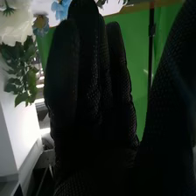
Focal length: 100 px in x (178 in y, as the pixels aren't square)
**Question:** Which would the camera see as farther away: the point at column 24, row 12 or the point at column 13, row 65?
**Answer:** point at column 13, row 65

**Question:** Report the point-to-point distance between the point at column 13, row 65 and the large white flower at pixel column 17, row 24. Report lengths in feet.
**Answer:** 10.6

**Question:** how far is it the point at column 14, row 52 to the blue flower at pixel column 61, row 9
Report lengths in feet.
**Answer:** 10.4

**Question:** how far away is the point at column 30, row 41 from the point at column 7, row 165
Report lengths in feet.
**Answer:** 6.6

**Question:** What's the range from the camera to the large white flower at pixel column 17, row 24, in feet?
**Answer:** 0.6

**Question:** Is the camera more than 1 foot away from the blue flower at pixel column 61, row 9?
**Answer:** no

